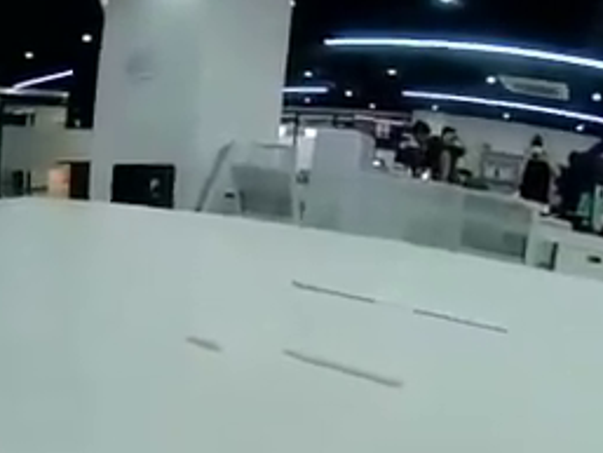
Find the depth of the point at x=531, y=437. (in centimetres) About 29.1 cm.
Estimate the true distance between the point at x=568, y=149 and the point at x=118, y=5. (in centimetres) About 493.2 cm, straight-line.
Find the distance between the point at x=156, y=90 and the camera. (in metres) 3.020 m, roughly.
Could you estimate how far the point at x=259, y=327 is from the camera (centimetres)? Around 47.7 cm.
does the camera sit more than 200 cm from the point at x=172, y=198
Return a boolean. True
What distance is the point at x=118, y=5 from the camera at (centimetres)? It's about 310.7 cm away.
